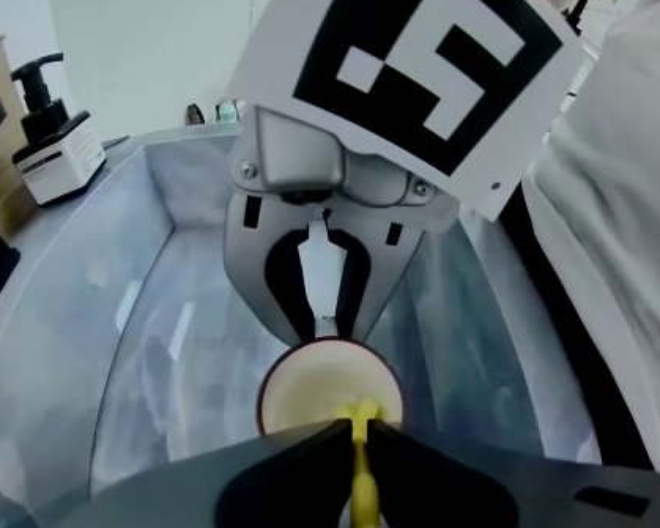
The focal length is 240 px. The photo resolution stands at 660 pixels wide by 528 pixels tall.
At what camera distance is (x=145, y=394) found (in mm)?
185

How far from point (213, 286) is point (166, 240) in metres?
0.126

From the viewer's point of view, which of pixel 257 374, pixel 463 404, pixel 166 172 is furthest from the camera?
pixel 166 172

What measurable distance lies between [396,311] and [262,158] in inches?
8.54

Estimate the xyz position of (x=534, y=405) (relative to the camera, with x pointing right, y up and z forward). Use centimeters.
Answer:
(10.3, -6.8, 8.0)

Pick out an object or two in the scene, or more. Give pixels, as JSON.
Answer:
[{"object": "soap dispenser", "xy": [59, 142]}, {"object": "yellow brush", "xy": [363, 486]}]

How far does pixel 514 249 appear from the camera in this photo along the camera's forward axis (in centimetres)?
16.0

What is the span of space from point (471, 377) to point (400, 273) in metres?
0.093

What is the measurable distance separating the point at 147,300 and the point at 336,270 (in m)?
0.238

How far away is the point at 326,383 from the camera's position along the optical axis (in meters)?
0.121

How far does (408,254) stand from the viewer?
13.1 cm

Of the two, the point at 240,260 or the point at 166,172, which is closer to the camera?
the point at 240,260

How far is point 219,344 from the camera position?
226 millimetres

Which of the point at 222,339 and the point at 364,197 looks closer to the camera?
the point at 364,197

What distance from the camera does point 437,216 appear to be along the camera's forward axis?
120mm

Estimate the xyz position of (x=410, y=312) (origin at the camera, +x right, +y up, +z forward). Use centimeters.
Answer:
(9.0, -5.4, 25.3)

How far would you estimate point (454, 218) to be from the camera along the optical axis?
0.396 ft

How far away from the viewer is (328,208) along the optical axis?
4.86 inches
